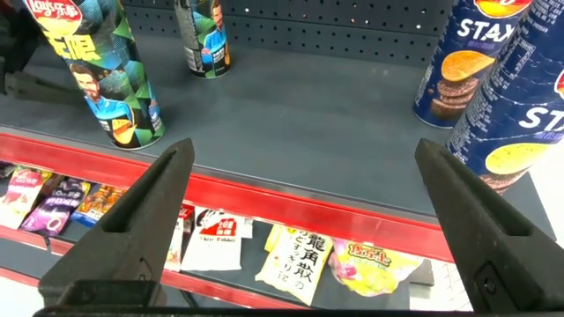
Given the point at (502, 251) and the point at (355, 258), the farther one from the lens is the point at (355, 258).
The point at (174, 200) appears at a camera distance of 0.106 metres.
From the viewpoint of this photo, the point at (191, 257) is 0.661 metres away.
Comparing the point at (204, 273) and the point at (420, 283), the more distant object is the point at (420, 283).
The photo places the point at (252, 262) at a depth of 0.663 metres.
